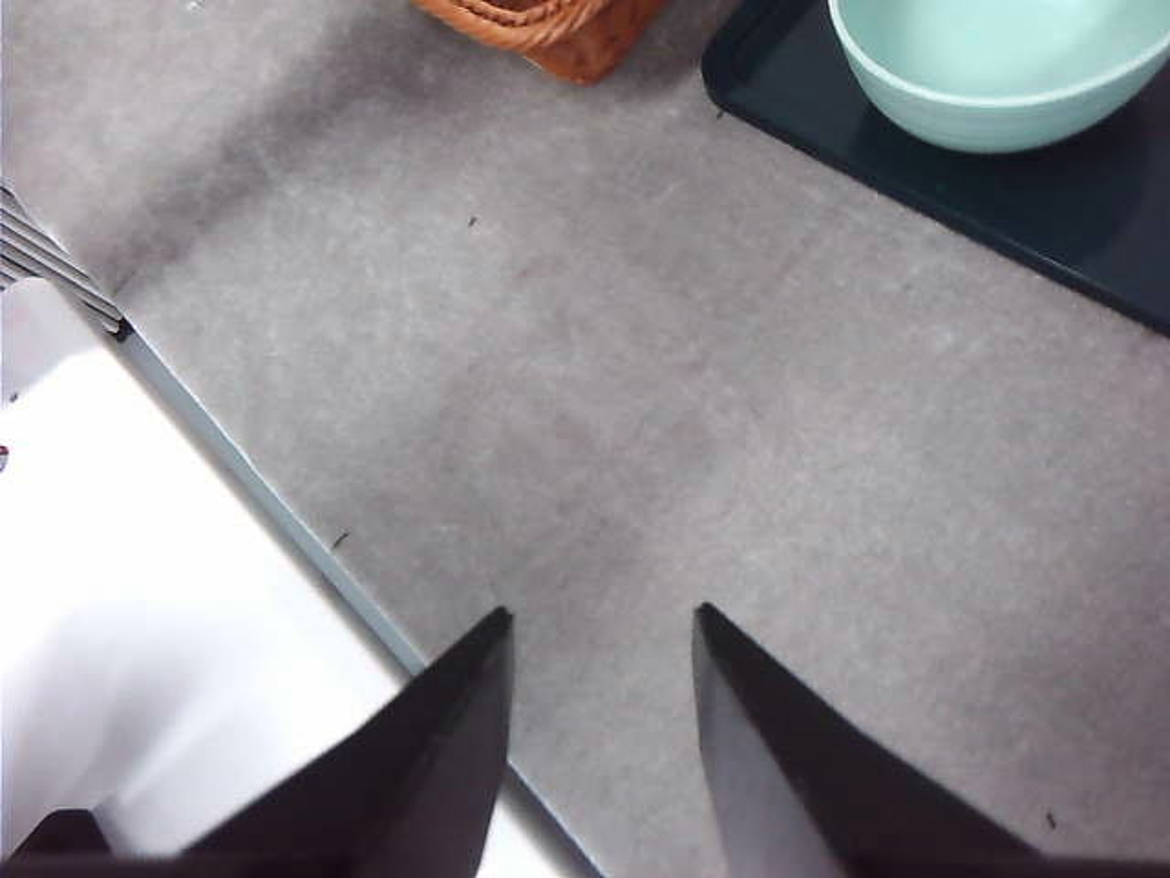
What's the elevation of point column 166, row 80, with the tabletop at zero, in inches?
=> 0.0
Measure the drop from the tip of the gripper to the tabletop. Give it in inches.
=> 6.7
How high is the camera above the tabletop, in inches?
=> 11.4
